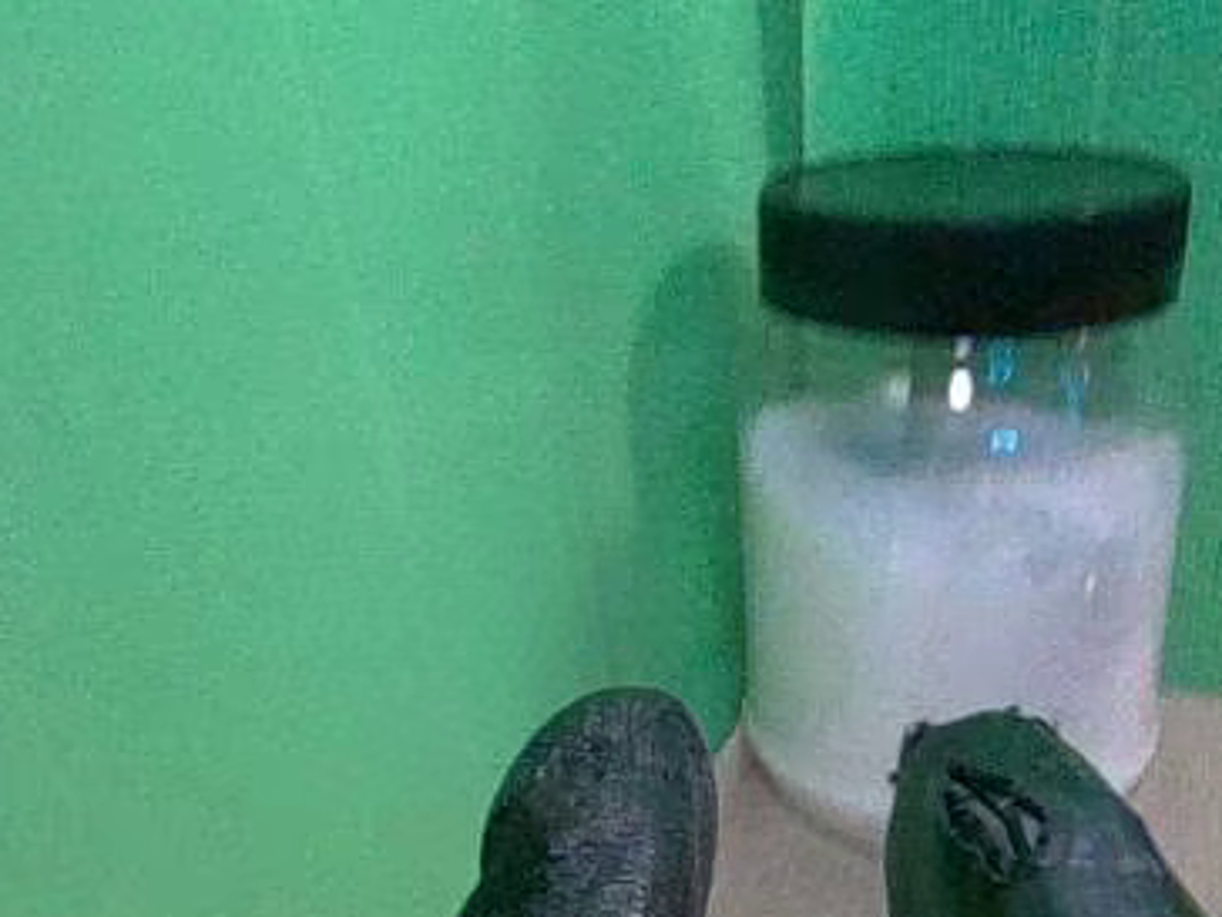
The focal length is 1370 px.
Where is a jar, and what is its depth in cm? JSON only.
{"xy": [961, 428], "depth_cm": 30.1}
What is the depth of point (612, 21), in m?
0.300
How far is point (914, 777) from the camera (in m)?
0.089
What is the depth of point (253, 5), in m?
0.202
